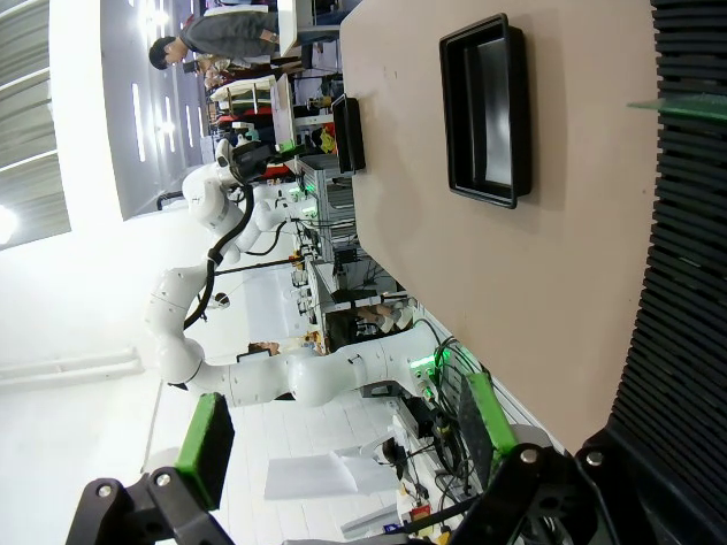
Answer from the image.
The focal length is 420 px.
The spot at (115, 43) is at a depth of 3.30 metres.
From the viewpoint of this photo, the spot at (544, 407) is 0.42 metres away.
Straight-line distance, the spot at (123, 289) to the spot at (467, 28): 4.30 metres.
The estimated depth of the spot at (123, 289) from the camera is 3.80 metres.
The spot at (719, 191) has a depth from the camera of 0.18 metres.
